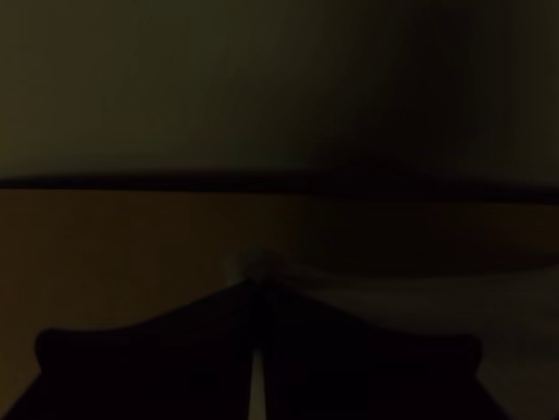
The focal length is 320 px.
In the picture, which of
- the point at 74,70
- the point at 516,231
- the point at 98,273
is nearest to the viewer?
the point at 74,70

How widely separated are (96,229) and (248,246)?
0.102 metres

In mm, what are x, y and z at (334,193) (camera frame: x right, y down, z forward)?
(39, -12, 228)

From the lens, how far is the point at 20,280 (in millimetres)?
165

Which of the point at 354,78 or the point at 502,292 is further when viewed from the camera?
the point at 502,292

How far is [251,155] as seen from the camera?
0.656ft

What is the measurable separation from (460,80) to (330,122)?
0.082 m

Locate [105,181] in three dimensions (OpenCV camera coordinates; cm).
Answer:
(-12.7, -2.0, 21.0)

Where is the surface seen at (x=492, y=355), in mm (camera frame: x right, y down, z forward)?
(149, 100, 167)

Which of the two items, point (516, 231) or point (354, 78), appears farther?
point (516, 231)

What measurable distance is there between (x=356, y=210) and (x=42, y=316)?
0.727 ft

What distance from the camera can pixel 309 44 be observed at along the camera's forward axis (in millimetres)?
136

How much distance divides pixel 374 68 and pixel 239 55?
0.223ft

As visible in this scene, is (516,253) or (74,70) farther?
(516,253)

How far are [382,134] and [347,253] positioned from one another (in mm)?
76

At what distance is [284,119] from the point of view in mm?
174

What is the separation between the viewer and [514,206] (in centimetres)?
21.6

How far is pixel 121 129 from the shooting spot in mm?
173

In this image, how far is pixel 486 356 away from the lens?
167 mm

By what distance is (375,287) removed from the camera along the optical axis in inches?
7.27

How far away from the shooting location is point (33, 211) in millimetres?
187

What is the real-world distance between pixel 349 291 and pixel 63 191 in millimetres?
209

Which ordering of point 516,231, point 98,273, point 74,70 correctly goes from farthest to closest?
point 516,231
point 98,273
point 74,70
